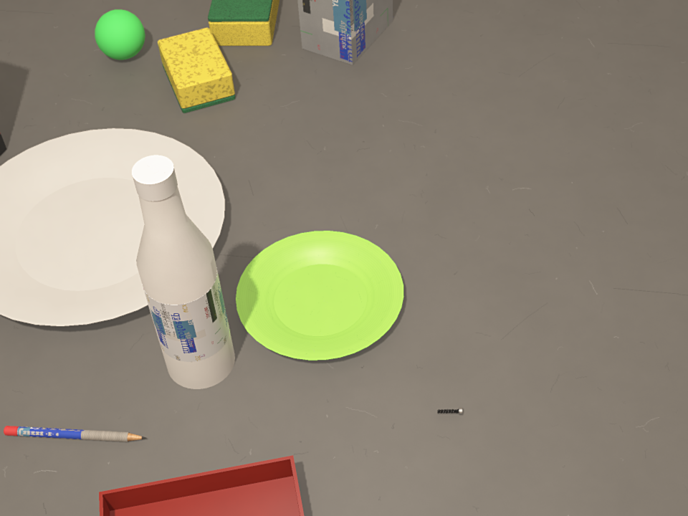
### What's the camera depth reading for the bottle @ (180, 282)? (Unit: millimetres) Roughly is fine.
785mm

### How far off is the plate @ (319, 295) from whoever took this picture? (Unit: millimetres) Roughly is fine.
946mm

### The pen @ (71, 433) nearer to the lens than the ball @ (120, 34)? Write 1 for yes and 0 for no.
1

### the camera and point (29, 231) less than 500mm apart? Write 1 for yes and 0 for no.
0

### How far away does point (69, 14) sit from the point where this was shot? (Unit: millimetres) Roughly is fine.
1270mm

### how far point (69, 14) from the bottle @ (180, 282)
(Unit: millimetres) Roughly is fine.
618mm

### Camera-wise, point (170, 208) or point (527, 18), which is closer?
point (170, 208)

